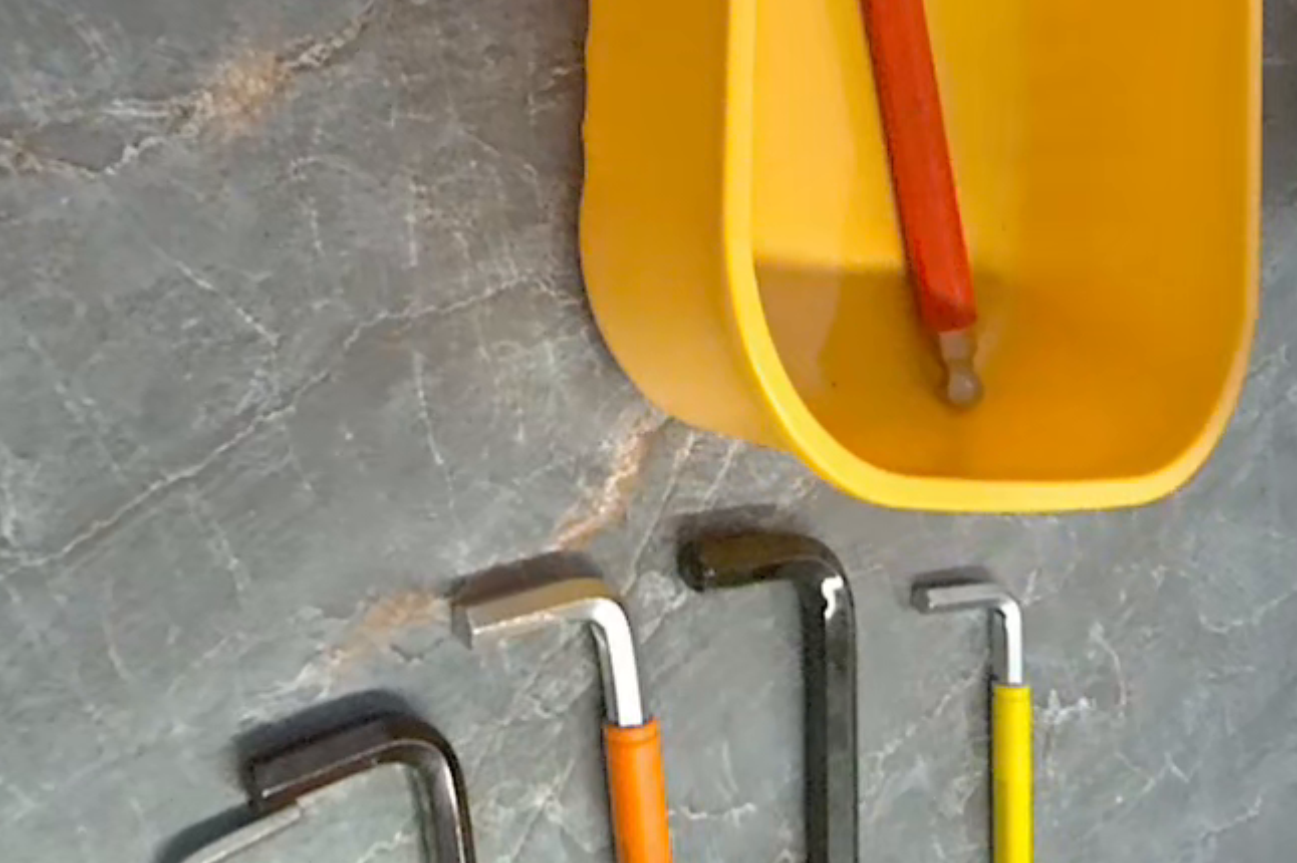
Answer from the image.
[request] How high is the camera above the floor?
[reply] 23.7cm
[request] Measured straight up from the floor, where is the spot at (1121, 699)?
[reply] 0.0cm
